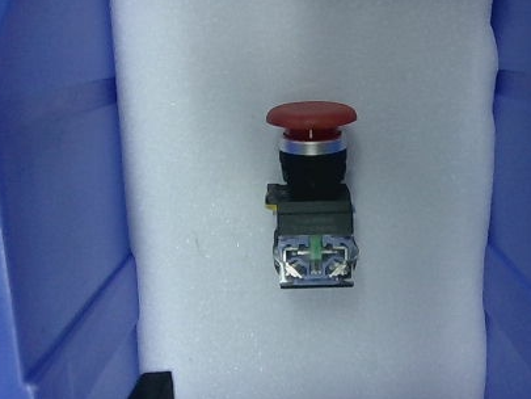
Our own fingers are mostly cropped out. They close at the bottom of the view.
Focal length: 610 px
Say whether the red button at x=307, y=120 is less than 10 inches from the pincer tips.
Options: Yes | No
Yes
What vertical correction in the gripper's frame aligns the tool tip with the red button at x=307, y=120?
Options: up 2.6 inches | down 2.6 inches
up 2.6 inches
